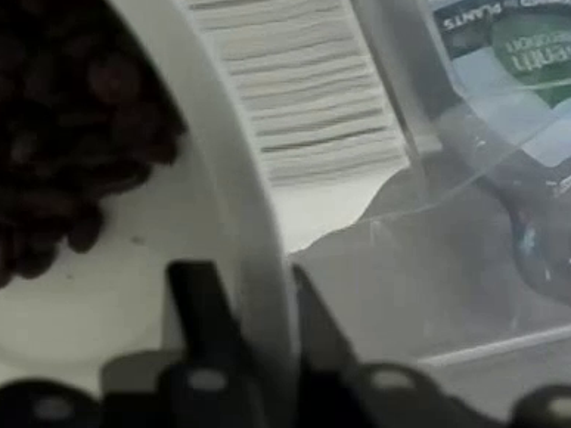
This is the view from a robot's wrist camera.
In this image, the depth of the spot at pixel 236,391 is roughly thirteen centimetres.
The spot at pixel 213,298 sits fifteen centimetres from the camera.
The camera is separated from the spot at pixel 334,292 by fifty-one centimetres.
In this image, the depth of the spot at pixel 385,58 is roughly fifty-three centimetres.
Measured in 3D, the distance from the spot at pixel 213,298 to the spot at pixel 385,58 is thirty-nine centimetres.
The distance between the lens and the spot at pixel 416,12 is fifty-three centimetres.
